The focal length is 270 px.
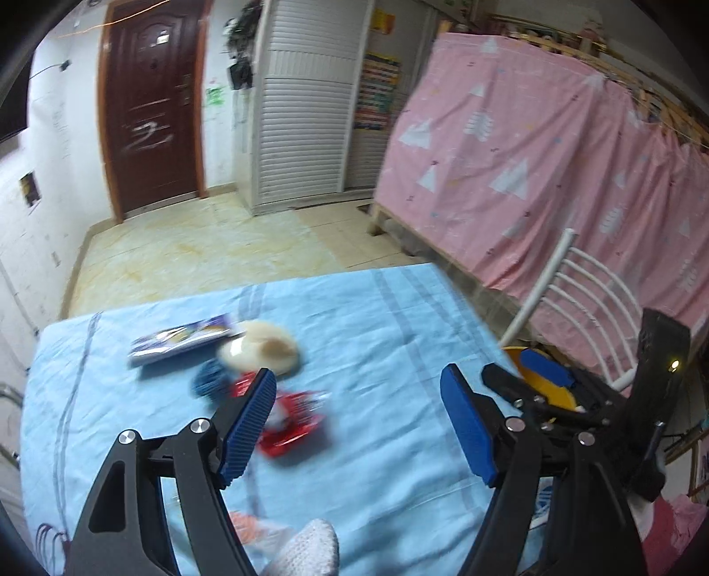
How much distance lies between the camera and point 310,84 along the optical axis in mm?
1385

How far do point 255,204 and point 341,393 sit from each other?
1.941 metres

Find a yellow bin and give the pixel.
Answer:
(539, 388)

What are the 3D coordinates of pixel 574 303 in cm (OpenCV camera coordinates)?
(50.2, 0.5, 47.6)

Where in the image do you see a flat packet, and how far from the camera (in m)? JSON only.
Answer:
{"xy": [182, 339], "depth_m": 0.217}

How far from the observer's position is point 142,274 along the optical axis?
4.243 feet

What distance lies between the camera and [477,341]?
29.8 centimetres

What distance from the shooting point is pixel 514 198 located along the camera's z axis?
106.5 cm

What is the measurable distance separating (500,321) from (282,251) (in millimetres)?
1321

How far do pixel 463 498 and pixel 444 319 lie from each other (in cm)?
20.3

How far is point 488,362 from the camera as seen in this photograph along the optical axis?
0.911ft

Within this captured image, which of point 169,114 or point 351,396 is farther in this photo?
point 169,114

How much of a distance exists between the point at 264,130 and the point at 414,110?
3.182ft

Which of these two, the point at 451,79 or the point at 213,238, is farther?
the point at 213,238

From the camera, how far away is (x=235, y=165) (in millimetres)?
1931

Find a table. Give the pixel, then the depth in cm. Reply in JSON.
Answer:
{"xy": [377, 319], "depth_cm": 29.7}

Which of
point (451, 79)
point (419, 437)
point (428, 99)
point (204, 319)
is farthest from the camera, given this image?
point (428, 99)

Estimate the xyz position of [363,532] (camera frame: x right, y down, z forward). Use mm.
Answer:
(5, 165, 142)

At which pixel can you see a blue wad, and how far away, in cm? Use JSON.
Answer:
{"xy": [208, 381], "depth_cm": 18.5}

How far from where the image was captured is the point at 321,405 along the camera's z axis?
8.59 inches

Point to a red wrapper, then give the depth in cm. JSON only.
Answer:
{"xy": [295, 419], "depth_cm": 18.3}

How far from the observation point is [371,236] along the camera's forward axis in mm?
1911
